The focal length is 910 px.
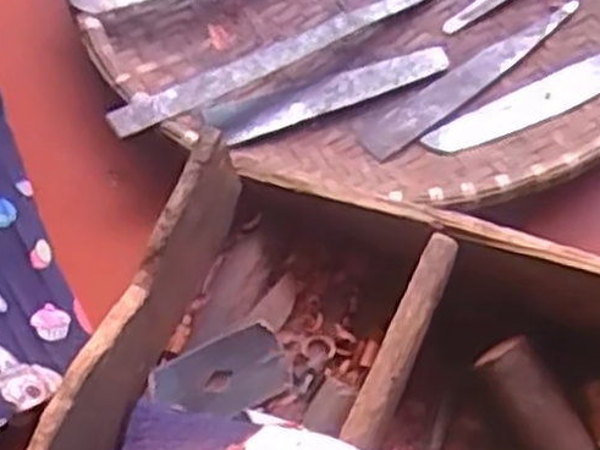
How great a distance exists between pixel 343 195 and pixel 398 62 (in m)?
0.139

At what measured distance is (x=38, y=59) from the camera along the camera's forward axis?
0.491 meters

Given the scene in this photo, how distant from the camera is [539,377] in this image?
13.55 inches

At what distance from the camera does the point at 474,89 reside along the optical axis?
1.558 feet

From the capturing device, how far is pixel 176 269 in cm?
34.7

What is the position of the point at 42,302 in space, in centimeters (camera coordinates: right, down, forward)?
(-11.6, 3.6, 41.9)

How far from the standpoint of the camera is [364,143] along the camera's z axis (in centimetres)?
46.1

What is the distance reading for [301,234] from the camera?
39.0 centimetres

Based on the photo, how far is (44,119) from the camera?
19.25 inches

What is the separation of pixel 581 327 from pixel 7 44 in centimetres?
32.9

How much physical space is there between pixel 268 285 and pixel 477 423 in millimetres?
105

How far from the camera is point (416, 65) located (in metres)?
0.477

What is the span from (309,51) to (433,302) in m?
0.188

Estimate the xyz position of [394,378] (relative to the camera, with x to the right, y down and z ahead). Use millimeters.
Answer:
(35, 56, 324)

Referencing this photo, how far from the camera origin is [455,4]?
0.494 meters

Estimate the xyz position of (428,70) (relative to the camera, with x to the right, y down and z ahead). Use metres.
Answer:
(0.068, -0.079, 0.478)

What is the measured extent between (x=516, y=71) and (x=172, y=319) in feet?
0.745
